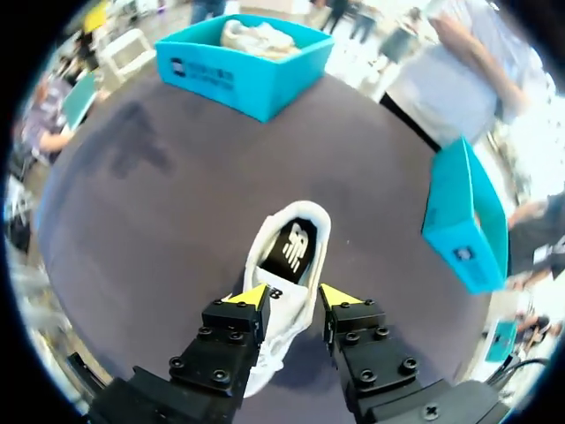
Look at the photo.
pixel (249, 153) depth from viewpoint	12.0 inches.
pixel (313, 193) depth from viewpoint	12.3 inches.
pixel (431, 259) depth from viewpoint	13.4 inches.
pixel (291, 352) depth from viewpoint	9.2 inches.
